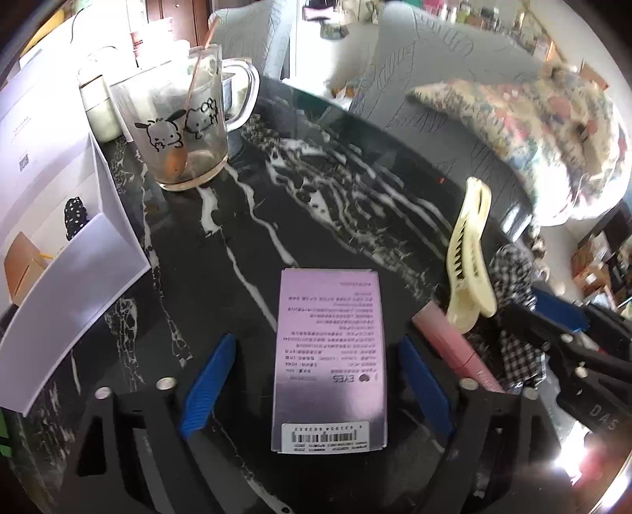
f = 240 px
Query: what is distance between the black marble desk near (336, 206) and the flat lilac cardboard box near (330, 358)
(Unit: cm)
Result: 11 cm.
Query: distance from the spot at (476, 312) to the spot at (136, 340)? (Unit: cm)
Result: 21 cm.
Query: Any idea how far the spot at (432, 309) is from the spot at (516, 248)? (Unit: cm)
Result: 8 cm.
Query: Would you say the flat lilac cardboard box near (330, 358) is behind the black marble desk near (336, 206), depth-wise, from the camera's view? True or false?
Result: False.
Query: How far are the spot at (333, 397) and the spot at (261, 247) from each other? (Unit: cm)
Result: 10 cm.
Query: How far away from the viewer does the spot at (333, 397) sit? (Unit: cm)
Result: 9 cm.
